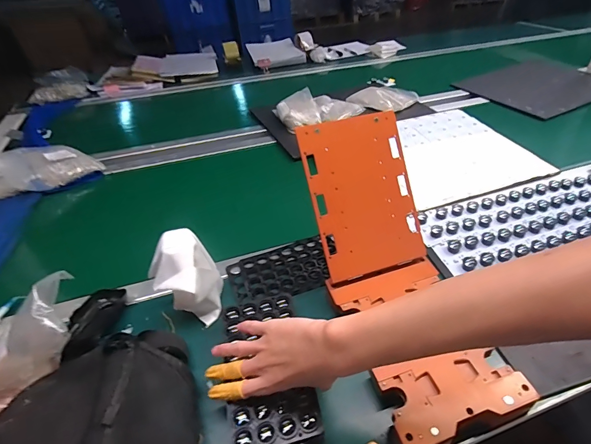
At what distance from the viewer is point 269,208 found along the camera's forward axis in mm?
991

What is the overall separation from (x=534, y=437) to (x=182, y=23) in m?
2.693

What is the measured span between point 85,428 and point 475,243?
0.603 metres

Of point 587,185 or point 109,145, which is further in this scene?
point 109,145

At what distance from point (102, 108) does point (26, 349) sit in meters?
1.155

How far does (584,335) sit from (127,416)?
452mm

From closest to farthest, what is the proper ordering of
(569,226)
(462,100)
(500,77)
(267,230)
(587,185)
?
(569,226), (587,185), (267,230), (462,100), (500,77)

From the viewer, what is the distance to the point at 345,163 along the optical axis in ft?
1.735

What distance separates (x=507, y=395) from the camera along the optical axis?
391mm

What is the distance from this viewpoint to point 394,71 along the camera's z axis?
4.982ft

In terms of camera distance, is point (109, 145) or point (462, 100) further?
point (109, 145)

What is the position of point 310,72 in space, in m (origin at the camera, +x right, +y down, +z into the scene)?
(0.067, -0.630, 1.509)

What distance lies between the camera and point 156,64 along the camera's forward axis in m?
1.435

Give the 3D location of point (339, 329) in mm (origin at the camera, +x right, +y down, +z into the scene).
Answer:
(40, 97, 320)

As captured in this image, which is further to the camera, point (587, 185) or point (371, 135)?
point (587, 185)

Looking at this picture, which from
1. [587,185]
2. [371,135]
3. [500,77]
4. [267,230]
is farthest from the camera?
[500,77]

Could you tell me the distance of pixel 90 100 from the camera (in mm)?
1296

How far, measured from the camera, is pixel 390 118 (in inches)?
21.14

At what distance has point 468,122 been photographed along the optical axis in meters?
0.944

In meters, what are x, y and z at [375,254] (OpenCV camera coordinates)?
(0.122, 0.050, 0.537)

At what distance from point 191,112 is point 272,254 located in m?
1.067

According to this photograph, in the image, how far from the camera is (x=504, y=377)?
40.7 cm

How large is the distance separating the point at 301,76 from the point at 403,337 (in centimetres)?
142.0
